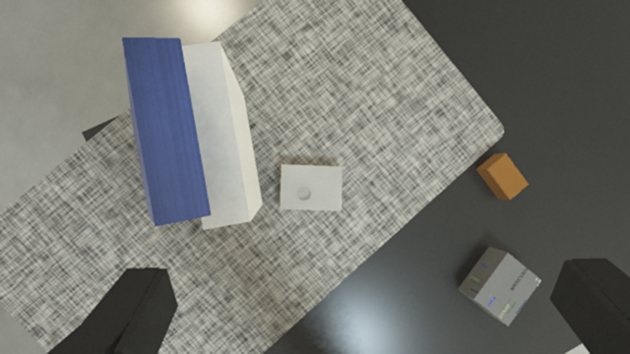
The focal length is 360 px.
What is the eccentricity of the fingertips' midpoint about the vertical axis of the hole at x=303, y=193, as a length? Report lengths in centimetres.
Around 1.2 cm
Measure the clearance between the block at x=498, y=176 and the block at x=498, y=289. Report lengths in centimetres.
Around 6.2 cm
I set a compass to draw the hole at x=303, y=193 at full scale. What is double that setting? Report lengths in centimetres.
Around 1.7 cm
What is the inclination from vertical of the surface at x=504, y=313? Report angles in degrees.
Around 89°
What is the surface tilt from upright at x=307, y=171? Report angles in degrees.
Around 90°
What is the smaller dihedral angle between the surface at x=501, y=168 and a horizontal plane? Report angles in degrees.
Around 0°
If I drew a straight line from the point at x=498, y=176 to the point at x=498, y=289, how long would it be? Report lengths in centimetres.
Around 13.4 cm
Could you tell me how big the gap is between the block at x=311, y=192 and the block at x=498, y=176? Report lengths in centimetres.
Around 17.6 cm
